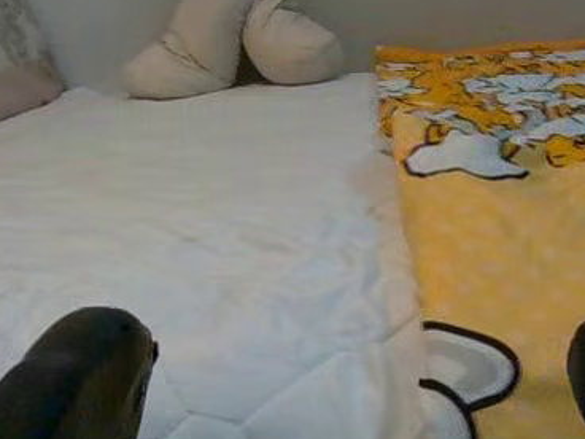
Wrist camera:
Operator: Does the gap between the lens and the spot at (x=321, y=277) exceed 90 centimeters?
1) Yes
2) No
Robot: 2) No
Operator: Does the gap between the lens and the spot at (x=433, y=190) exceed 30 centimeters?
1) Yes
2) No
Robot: 1) Yes
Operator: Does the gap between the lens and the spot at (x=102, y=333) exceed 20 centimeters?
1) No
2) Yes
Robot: 1) No
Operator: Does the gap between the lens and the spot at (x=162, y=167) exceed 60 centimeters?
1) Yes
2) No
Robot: 1) Yes
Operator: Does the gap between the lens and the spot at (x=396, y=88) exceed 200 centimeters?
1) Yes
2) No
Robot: 2) No
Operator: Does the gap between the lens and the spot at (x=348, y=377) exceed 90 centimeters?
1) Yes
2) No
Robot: 2) No
